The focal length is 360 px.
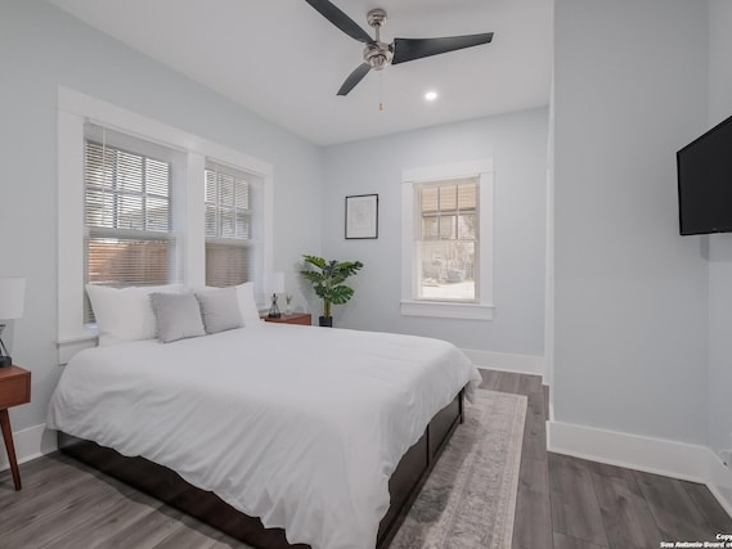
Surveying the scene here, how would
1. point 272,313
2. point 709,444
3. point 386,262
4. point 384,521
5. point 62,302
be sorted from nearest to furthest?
point 384,521 → point 709,444 → point 62,302 → point 272,313 → point 386,262

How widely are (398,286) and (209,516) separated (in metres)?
3.53

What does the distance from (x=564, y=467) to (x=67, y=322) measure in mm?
3420

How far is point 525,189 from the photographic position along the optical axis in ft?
13.7

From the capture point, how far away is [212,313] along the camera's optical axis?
9.71ft

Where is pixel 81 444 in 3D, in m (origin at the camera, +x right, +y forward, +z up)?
(-1.79, 2.23, -1.07)

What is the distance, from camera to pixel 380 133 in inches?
191

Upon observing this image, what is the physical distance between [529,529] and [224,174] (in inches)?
153

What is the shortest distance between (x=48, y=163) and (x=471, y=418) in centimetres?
361

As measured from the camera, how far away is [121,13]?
2.49 meters

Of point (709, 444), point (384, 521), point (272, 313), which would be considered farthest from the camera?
point (272, 313)

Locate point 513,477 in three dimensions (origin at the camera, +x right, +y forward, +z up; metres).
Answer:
(0.86, 2.12, -1.18)

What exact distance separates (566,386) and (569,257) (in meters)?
0.85

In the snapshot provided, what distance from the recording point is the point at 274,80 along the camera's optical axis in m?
3.43

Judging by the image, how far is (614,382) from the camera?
2296 millimetres

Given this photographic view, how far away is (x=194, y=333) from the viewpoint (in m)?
2.73

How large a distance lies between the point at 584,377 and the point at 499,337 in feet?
6.42

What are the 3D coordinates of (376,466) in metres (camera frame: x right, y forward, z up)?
(0.04, 1.37, -0.73)

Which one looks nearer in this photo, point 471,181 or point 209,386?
point 209,386

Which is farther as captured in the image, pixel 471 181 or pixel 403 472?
pixel 471 181

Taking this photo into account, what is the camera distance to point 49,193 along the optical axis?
240 centimetres

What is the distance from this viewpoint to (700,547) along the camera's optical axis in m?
1.59
